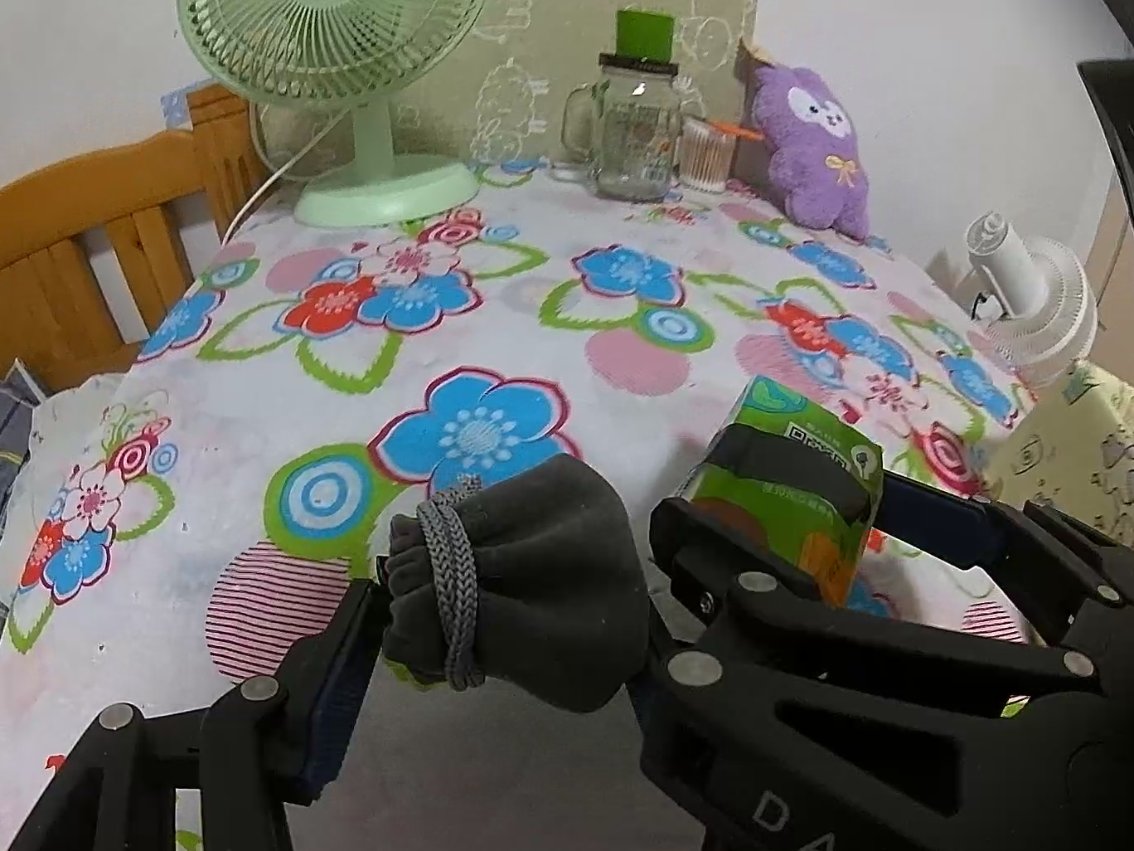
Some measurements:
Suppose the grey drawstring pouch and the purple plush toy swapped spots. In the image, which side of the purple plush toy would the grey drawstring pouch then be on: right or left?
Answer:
right
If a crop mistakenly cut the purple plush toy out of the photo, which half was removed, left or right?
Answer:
right
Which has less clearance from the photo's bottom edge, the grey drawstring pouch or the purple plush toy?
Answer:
the grey drawstring pouch
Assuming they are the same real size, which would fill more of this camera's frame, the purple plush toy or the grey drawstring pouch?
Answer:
the grey drawstring pouch
